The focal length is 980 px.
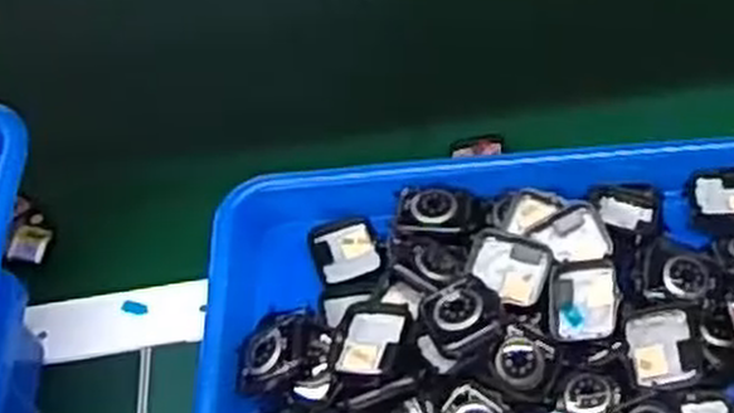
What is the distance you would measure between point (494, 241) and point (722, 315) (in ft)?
0.404

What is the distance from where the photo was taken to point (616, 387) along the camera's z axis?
46.9cm

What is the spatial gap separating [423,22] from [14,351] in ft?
1.893

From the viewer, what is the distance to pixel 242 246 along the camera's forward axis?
559mm

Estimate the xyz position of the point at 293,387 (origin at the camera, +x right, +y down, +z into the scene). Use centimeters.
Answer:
(-3.5, 8.9, 49.5)

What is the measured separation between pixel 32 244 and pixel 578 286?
0.335 metres

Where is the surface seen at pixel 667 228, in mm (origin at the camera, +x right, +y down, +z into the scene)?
(164, 11, 520)

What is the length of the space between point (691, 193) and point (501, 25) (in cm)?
55.6

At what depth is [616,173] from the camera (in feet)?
1.767

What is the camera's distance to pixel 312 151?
930mm

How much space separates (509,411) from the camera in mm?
470

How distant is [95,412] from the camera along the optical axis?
557mm

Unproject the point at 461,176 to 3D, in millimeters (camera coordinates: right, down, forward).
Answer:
(53, -17, 551)

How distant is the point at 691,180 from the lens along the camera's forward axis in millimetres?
527

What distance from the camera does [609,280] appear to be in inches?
18.68

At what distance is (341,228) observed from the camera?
57.0 cm
